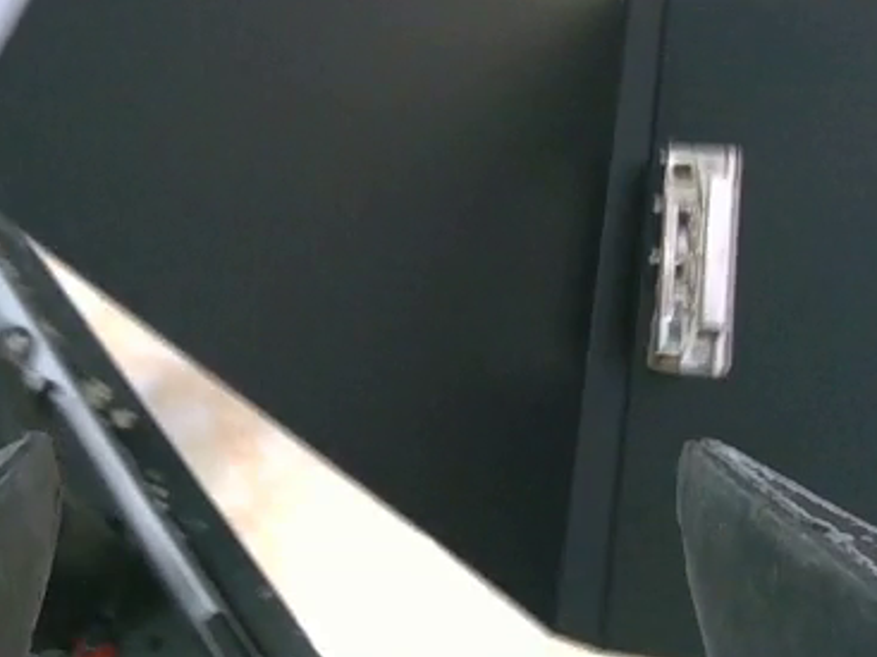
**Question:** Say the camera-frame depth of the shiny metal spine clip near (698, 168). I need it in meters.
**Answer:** 0.43 m

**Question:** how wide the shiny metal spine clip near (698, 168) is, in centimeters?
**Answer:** 3 cm

